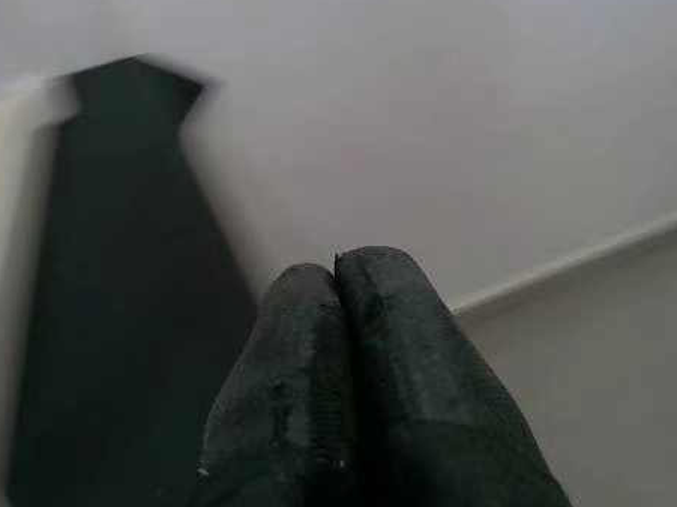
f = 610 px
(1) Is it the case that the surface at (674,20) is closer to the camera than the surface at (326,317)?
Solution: no
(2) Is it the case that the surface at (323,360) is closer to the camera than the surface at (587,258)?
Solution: yes
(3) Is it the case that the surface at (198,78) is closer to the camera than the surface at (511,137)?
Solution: yes
